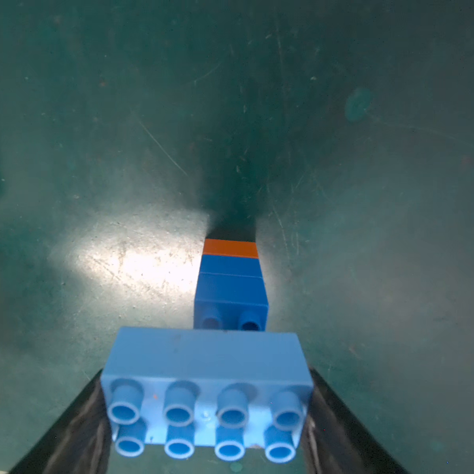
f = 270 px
Operator: How long is the long light-blue studded plastic brick seen at [217, 389] in actual size?
Robot: 61 mm
